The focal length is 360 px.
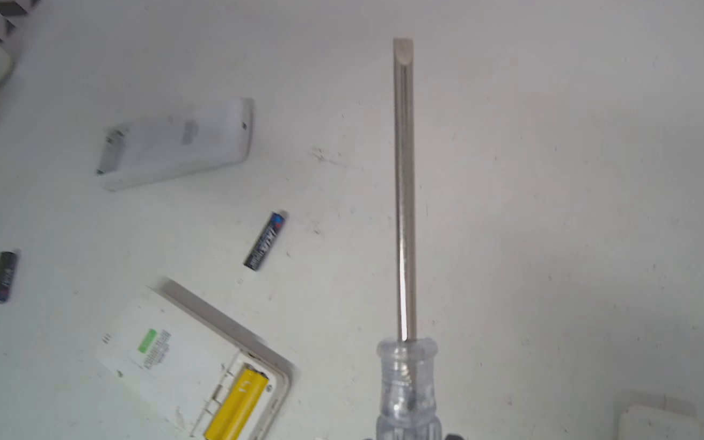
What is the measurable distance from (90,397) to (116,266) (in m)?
0.09

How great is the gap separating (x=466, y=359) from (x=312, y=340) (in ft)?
0.32

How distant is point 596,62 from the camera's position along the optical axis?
0.26 m

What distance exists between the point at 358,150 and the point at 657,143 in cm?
20.1

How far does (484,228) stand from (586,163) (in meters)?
0.08

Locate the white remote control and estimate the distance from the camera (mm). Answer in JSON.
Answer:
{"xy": [167, 361], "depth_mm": 250}

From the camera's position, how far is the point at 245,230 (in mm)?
288

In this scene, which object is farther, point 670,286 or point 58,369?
point 58,369

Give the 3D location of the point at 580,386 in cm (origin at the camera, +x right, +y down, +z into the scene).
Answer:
(12.1, 8.2, 17.1)

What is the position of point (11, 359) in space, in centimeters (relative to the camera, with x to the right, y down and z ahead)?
(-26.2, 10.4, 30.5)

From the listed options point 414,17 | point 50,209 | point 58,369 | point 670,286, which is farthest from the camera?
point 50,209

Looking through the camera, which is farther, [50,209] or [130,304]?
[50,209]

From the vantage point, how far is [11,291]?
0.34 meters

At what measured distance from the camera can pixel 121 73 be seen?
434mm

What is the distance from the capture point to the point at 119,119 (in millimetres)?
399

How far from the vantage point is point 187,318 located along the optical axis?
25.9cm

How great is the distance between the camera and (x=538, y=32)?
0.927 ft

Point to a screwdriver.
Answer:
(405,187)

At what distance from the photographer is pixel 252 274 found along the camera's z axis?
26.8 centimetres
